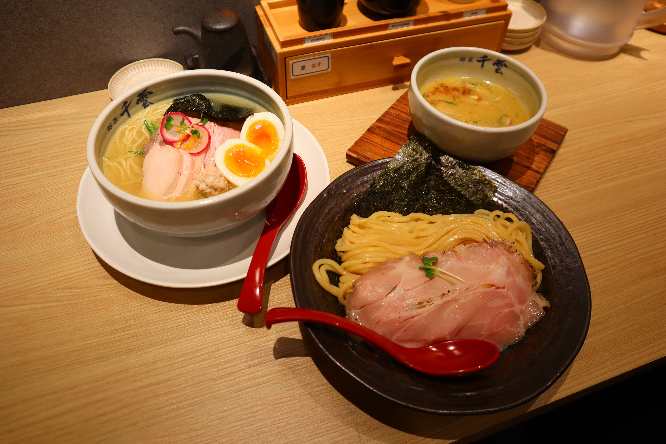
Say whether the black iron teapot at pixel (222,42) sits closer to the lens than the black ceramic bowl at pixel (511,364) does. no
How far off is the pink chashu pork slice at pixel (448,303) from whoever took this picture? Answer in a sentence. I'd estimate 39.2 centimeters.
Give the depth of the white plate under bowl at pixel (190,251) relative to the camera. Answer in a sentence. The white plate under bowl at pixel (190,251) sits about 40.7 centimeters away.
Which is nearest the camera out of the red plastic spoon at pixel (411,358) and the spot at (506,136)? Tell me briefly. The red plastic spoon at pixel (411,358), I think.
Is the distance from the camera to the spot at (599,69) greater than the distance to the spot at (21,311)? yes
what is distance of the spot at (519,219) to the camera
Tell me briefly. Estimated at 44.2 centimeters.
